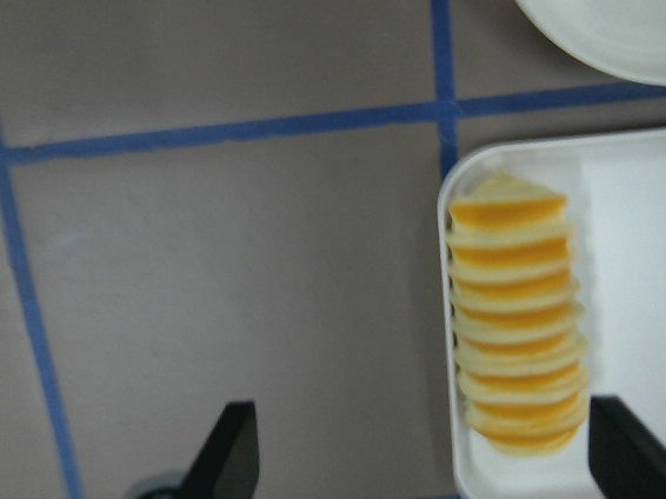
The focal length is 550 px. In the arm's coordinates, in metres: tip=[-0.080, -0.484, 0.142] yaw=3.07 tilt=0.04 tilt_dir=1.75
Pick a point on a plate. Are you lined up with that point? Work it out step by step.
Plate: pixel (647, 7)
Spot straight below the gripper: (398, 279)
Error right in the image ≈ 0.127 m
Error up in the image ≈ 0.140 m
Image right, in the arm's axes = (cos(yaw), sin(yaw)) = (cos(3.07), sin(3.07)) = (-0.997, 0.072)
Image up, in the arm's axes = (-sin(yaw), cos(yaw)) = (-0.072, -0.997)
Move = error right · image right + error up · image up = 0.127 · (-0.997, 0.072) + 0.140 · (-0.072, -0.997) = (-0.137, -0.130) m
Target = tip + move = (-0.080, -0.484) + (-0.137, -0.130) = (-0.217, -0.614) m
Distance to move = √((-0.137)² + (-0.130)²) = 0.189 m
Lined up (within 0.02 m)? 0.189 ≥ 0.02, so no
